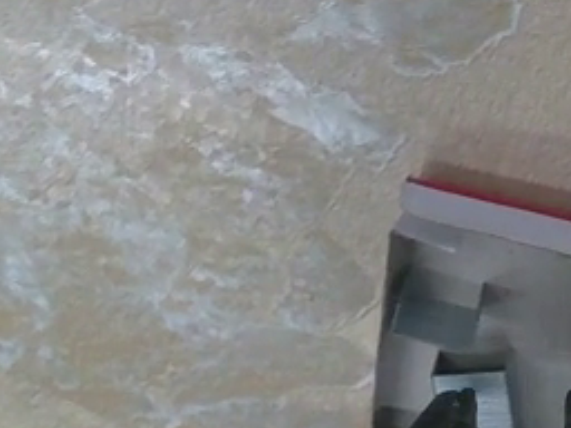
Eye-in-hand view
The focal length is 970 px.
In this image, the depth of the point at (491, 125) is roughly 14 cm.
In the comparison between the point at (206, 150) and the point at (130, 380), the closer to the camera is the point at (206, 150).
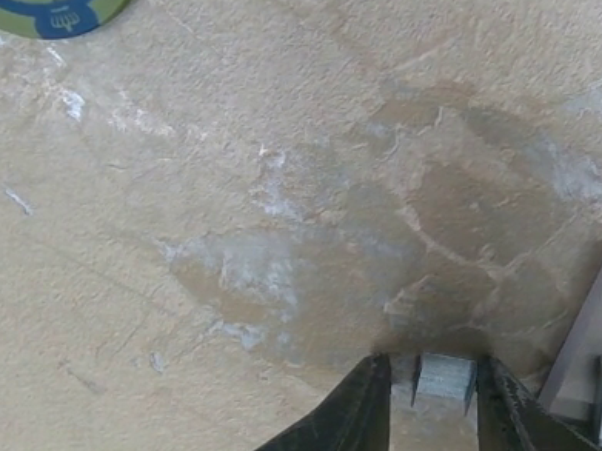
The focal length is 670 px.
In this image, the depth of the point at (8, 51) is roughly 13 cm.
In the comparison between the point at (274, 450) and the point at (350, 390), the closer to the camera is the point at (274, 450).
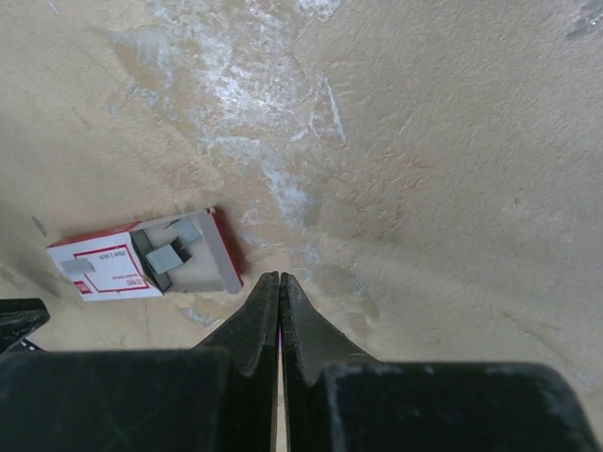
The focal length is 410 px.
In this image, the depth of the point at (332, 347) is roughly 8 cm.
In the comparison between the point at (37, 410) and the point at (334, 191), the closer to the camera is the point at (37, 410).
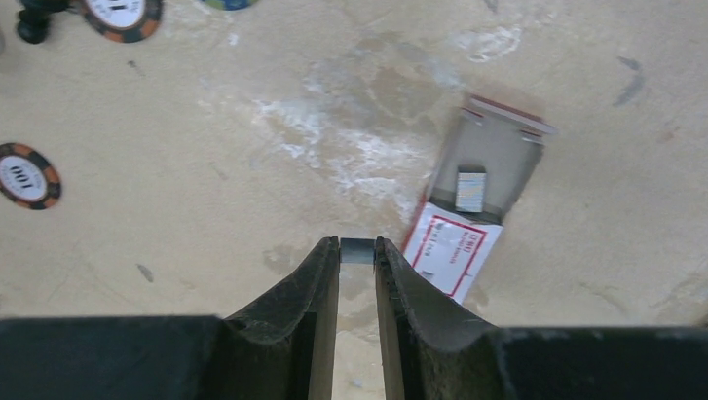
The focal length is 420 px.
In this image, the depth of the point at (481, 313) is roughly 24 cm.
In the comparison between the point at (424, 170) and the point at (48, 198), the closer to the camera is the point at (424, 170).
